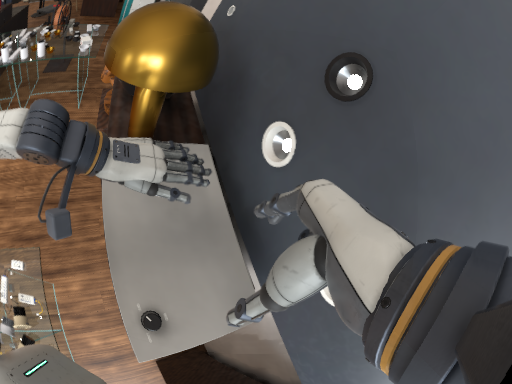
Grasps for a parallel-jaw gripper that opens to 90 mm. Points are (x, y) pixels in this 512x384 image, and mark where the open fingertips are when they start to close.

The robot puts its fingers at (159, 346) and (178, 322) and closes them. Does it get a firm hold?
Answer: No

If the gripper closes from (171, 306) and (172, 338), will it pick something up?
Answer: No

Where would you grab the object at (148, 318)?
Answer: [[139, 328], [162, 312]]

